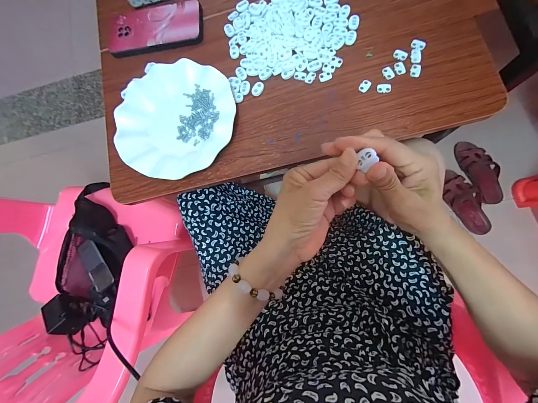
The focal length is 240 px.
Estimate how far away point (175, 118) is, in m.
0.350
